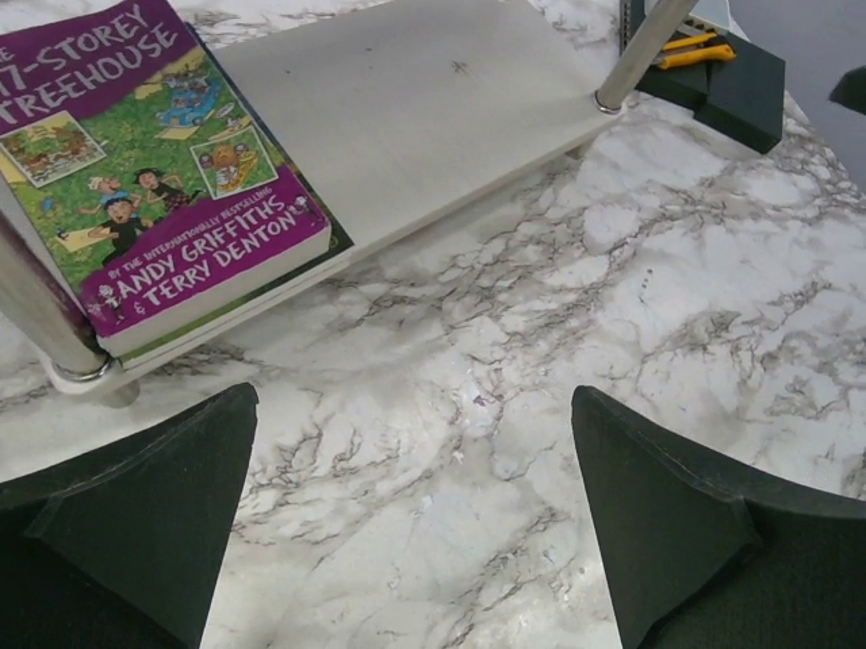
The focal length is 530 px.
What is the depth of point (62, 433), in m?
0.33
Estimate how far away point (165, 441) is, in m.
0.10
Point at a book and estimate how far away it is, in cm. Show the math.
Pixel: (152, 189)
Endpoints: (32, 28), (237, 306)
Size in pixels = sqrt((237 - 32)^2 + (306 - 28)^2) = 345 px
True size ≈ 20.3 cm
Distance = focal length * true size / size in pixels = 530 * 20.3 / 345 = 31.2 cm
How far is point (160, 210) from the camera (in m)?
0.28
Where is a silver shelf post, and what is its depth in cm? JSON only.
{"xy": [612, 100], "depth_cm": 47.5}
